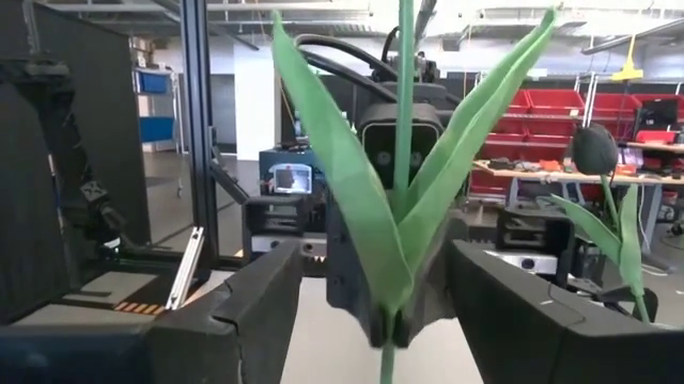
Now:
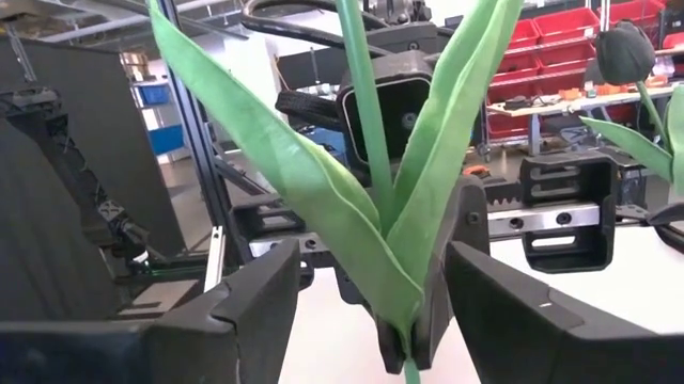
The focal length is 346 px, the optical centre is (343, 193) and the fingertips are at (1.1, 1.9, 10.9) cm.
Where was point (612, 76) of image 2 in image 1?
[582, 165]
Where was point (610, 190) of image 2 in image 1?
[567, 246]
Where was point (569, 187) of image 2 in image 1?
[535, 240]
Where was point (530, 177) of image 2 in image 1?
[505, 226]
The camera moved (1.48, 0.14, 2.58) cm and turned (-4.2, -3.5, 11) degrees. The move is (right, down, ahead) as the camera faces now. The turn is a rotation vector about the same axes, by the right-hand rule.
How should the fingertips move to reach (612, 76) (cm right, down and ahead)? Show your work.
Same point in image 1: (582, 165)
Lens distortion: small, but the parallax is too slight for a reliable depth
Depth by eye ≈ 26.0 cm
Right of the camera ≈ 20.5 cm
Down from the camera ≈ -8.9 cm
Offset = (right, down, depth) - fingertips = (20.5, -8.9, 26.0) - (1.1, 1.9, 10.9) = (19.4, -10.8, 15.1) cm
If I closed now, would that point be between the fingertips? no
